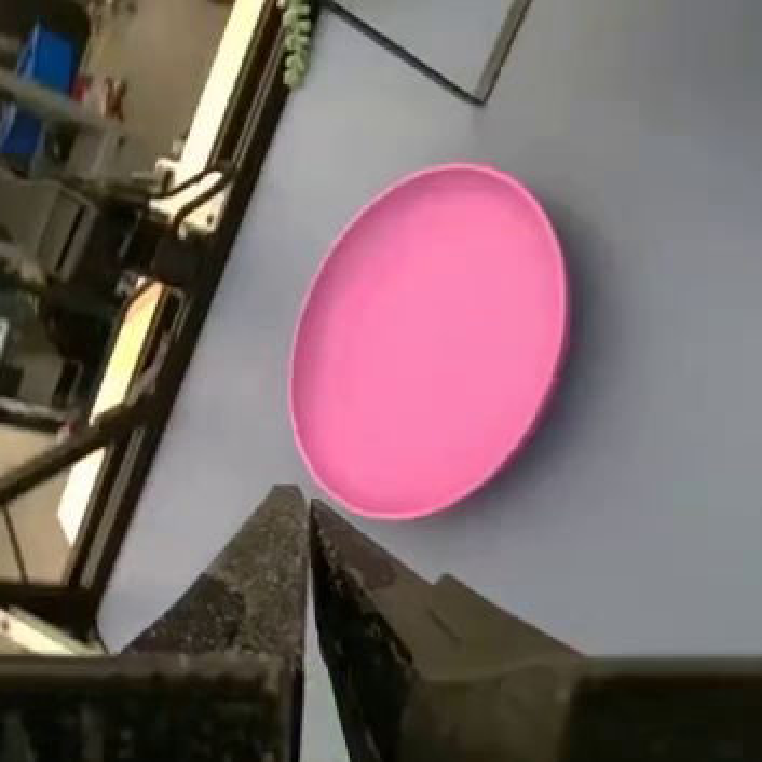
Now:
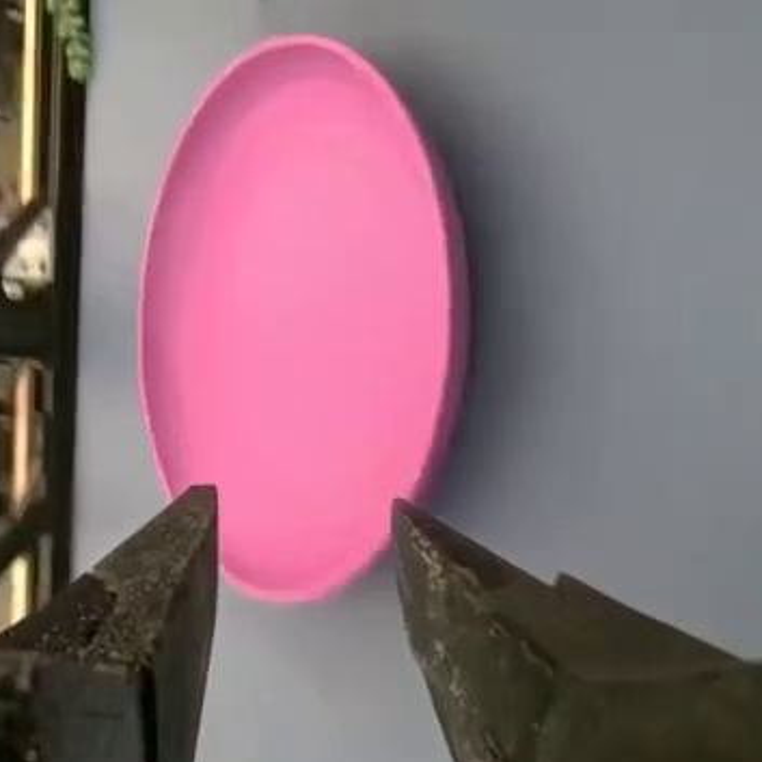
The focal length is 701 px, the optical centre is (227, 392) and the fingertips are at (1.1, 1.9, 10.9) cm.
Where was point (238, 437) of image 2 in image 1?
[363, 406]
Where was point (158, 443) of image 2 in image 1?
[295, 395]
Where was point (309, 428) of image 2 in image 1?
[424, 416]
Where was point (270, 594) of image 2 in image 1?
[364, 512]
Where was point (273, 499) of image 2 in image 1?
[381, 451]
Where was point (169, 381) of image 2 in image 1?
[315, 353]
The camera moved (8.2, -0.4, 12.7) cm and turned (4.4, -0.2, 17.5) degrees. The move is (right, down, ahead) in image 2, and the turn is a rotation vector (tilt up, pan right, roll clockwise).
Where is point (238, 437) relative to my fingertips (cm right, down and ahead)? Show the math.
In image 1: (363, 406)
Lens distortion: small
Without the rotation = (363, 406) rotated by (-4.4, 0.2, -17.5) degrees = (372, 417)
Disparity in x = 372 - 238 = 134 px
Pixels from centre = 372 - 227 = 145 px
Depth = (focal length * move right - pixels from centre * move ahead) / disparity = (701 * 8.2 - 145 * 12.7) / 134 = (5748.2 - 1841.5) / 134 = 3906.7 / 134 = 29.2 cm
Right of the camera = (x - centre x) * depth / focal length = (238 - 227) * 29.2 / 701 = 0.5 cm
Down from the camera = (y - centre y) * depth / focal length = (437 - 392) * 29.2 / 701 = 1.9 cm
Offset = (right, down, depth) - fingertips = (0.5, 1.9, 29.2) - (1.1, 1.9, 10.9) = (-0.6, 0.0, 18.3) cm
Between the fingers? no
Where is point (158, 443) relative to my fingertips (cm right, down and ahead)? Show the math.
In image 1: (295, 395)
Lens distortion: small
Without the rotation = (295, 395) rotated by (-4.4, 0.2, -17.5) degrees = (304, 427)
Disparity in x = 304 - 158 = 146 px
Pixels from centre = 304 - 227 = 77 px
Depth = (focal length * move right - pixels from centre * move ahead) / disparity = (701 * 8.2 - 77 * 12.7) / 146 = (5748.2 - 977.9) / 146 = 4770.3 / 146 = 32.7 cm
Right of the camera = (x - centre x) * depth / focal length = (158 - 227) * 32.7 / 701 = -3.2 cm
Down from the camera = (y - centre y) * depth / focal length = (443 - 392) * 32.7 / 701 = 2.4 cm
Offset = (right, down, depth) - fingertips = (-3.2, 2.4, 32.7) - (1.1, 1.9, 10.9) = (-4.3, 0.5, 21.8) cm
Between the fingers? no
